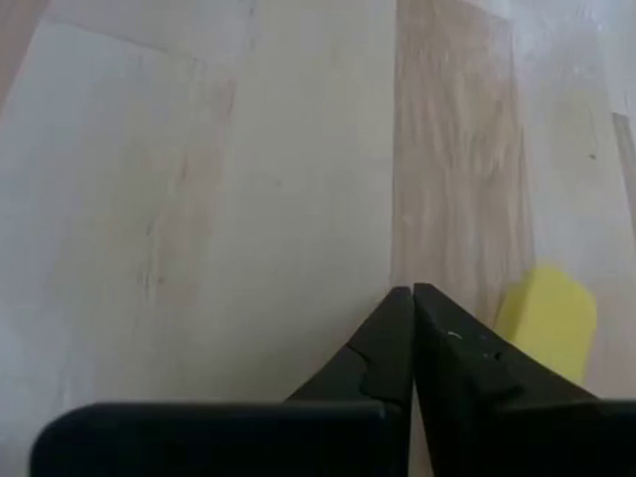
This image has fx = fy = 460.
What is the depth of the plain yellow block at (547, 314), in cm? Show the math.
Physical span ≈ 2.9 cm
Opposite edges: (510, 289), (591, 343)
Span in the image = √((591 − 510)² + (343 − 289)²) = 97 px
Distance = focal length × physical span / span in the image = 460 × 2.9 / 97 = 13.8 cm
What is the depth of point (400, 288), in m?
0.105
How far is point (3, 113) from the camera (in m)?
0.102
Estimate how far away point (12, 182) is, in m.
0.098
